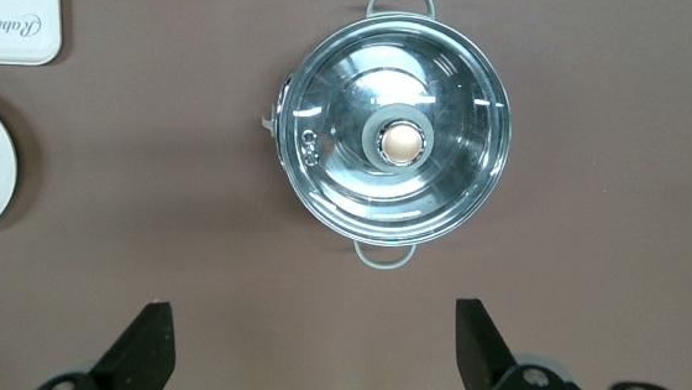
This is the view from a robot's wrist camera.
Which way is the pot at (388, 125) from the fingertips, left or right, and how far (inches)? Right: 2.1 inches
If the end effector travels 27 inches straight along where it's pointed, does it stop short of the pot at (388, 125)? No
